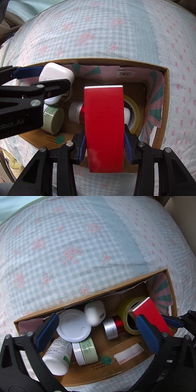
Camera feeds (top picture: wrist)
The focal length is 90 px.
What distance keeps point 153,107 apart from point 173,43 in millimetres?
212

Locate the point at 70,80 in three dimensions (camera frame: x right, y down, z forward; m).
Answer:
(-0.038, -0.023, 0.120)

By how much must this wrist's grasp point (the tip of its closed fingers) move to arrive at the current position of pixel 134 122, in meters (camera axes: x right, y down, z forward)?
(0.056, 0.001, 0.029)

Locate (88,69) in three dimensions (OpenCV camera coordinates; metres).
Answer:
(-0.015, -0.045, 0.140)

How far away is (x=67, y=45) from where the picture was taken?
0.233 metres

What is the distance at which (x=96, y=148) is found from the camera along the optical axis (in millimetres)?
85

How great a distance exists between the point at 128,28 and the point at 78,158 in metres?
0.291

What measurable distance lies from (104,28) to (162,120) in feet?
0.856

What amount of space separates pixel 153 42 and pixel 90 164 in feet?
0.933

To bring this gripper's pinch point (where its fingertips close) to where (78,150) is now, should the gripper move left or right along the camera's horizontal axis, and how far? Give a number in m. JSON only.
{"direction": "left", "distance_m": 0.027}

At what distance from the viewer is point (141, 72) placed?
0.411 ft

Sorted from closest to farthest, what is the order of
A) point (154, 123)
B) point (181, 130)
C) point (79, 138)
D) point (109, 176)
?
point (79, 138), point (154, 123), point (181, 130), point (109, 176)

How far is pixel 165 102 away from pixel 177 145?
0.189 meters

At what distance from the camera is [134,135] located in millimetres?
82

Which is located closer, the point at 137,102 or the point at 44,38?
the point at 137,102

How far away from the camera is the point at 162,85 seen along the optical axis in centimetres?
10.5

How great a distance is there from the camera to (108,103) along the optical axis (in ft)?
0.280

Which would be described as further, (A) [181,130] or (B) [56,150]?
(A) [181,130]

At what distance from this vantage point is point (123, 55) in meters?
0.195

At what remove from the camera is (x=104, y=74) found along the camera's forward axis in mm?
148

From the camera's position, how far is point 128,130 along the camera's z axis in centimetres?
9.0

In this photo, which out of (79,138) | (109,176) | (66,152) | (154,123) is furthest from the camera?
(109,176)

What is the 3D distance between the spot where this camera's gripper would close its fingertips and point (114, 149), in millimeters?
45

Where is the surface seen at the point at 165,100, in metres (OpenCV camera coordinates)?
(0.087, 0.001, 0.097)

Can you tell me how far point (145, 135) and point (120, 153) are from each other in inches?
3.76

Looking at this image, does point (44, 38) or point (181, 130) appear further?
point (44, 38)

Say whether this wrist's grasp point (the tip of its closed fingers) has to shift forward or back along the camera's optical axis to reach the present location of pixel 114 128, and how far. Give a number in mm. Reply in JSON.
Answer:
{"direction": "back", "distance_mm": 42}
